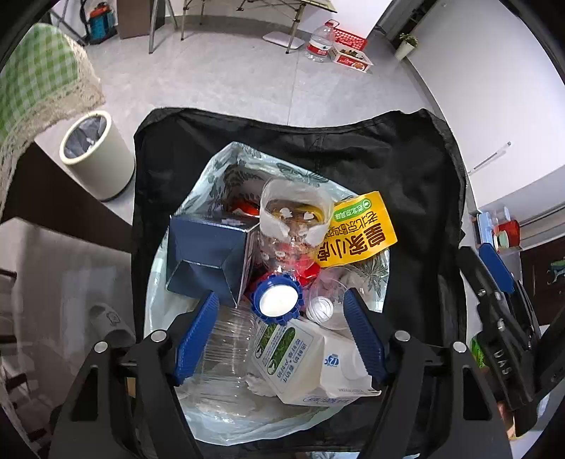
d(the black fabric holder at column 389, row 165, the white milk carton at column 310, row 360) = 275 millimeters
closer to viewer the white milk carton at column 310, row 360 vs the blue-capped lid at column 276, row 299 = the white milk carton
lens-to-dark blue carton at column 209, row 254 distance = 143 millimeters
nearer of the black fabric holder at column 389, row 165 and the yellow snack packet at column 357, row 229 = the yellow snack packet
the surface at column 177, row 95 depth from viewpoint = 836 millimeters
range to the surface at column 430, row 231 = 232 millimeters
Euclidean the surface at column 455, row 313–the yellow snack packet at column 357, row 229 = 167 millimeters
